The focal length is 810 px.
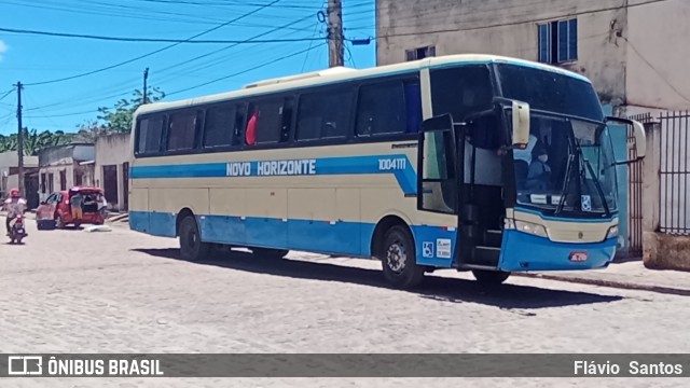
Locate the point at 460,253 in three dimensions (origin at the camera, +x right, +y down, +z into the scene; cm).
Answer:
(173, 89, 1216)

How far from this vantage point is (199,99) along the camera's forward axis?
60.8 feet

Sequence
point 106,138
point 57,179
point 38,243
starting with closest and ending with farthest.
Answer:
point 38,243 < point 106,138 < point 57,179

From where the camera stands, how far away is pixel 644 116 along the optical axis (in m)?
17.6

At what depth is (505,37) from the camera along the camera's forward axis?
23719 mm

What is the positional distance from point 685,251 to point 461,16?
11847 millimetres

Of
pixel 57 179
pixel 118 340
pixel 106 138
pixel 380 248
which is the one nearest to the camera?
pixel 118 340

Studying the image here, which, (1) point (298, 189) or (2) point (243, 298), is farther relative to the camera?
(1) point (298, 189)

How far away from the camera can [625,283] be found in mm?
14141

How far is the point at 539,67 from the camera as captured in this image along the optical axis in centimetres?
1233

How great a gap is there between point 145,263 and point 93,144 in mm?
35825

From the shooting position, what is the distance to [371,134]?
1372cm

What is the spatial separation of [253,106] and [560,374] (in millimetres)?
10541

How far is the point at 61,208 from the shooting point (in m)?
34.1

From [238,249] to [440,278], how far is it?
8635mm

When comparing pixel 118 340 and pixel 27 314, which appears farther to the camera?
pixel 27 314

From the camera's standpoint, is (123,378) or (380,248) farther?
(380,248)

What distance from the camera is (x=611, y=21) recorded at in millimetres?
20906

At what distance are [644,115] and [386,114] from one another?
7.39 metres

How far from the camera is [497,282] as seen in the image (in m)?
14.2

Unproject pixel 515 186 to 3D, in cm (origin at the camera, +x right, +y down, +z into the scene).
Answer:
(241, -10, 1148)

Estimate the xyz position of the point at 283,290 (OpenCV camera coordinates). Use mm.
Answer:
(-1015, 1579, 13336)

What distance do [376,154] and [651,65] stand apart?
10657 mm
